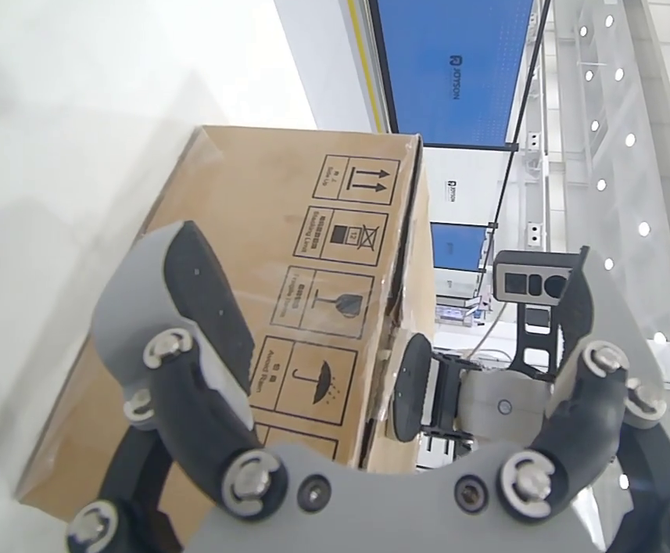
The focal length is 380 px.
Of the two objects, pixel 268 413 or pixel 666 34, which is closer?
pixel 268 413

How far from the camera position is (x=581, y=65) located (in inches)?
245.05

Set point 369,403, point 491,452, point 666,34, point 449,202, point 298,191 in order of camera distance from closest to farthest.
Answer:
point 491,452
point 369,403
point 298,191
point 449,202
point 666,34

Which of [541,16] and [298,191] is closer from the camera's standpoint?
[298,191]

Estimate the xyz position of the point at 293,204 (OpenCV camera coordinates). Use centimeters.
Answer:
(-2.5, -4.3, 22.6)

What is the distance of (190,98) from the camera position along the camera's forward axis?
0.867ft

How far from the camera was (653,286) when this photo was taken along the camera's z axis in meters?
4.916

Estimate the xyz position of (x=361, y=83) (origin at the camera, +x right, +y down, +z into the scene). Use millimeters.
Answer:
(162, -1254, 2299)

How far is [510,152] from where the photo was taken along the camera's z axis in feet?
9.201

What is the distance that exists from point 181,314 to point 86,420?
158 mm

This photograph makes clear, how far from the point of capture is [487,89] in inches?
91.89

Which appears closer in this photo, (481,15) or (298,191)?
(298,191)

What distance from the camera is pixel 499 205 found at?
3.434 m

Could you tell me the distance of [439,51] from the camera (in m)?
2.171

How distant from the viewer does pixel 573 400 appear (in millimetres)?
72

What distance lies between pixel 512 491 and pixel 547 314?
26.6 cm

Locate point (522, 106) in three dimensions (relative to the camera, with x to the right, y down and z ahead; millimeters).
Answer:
(1336, -1212, 2394)

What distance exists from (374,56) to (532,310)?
8.465 ft

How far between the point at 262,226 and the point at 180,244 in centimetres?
12.4

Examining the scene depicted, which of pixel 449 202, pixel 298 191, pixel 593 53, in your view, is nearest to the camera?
pixel 298 191

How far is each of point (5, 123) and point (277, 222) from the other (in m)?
0.129

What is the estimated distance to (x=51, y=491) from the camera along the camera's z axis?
198 mm

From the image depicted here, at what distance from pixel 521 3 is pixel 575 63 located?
21.483 ft
